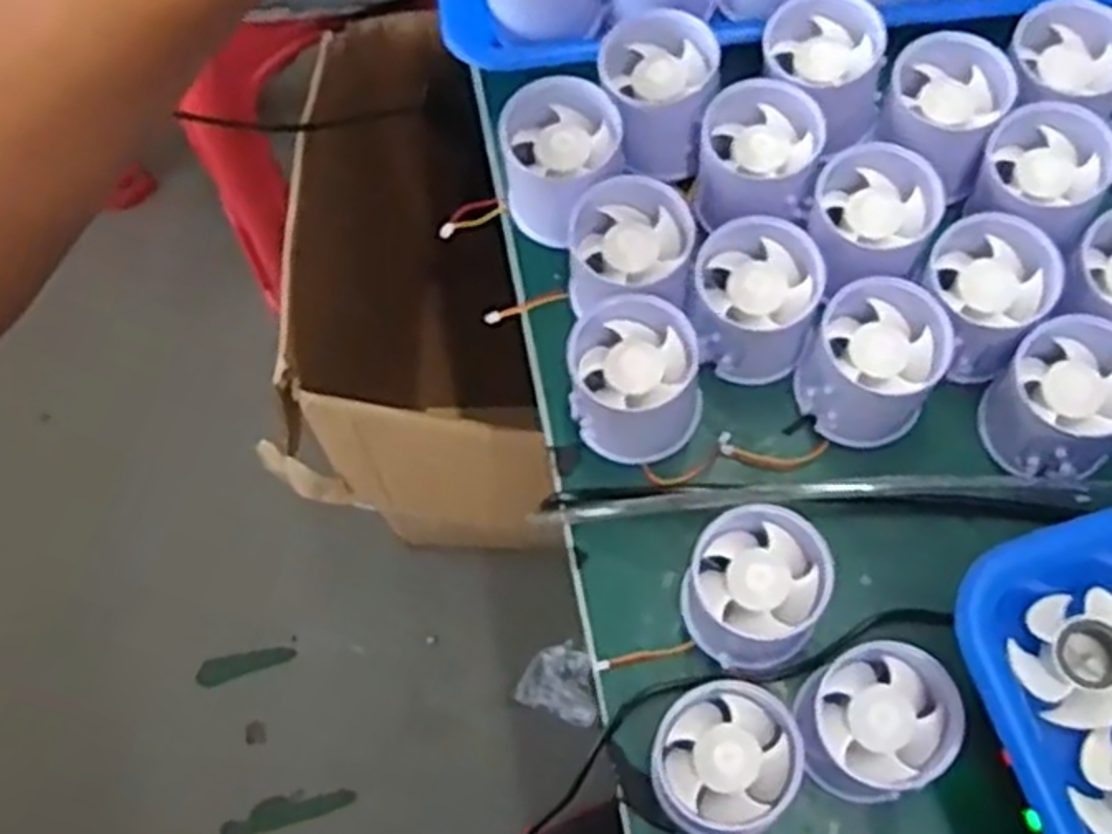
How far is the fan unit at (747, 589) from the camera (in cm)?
41.4
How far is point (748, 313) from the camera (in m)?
0.427
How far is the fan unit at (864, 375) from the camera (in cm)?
44.0
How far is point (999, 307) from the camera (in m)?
0.420
